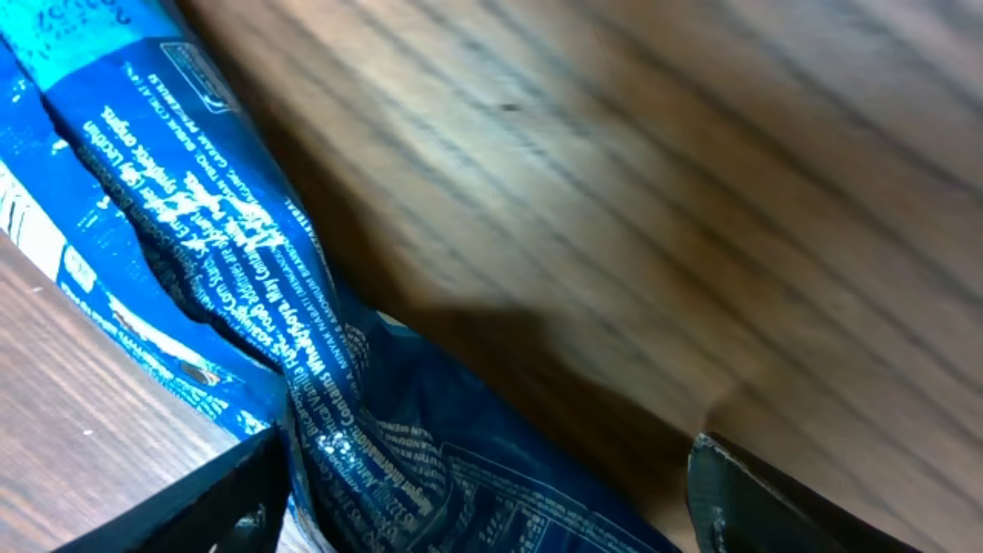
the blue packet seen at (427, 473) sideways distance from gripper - Left 1.1 cm
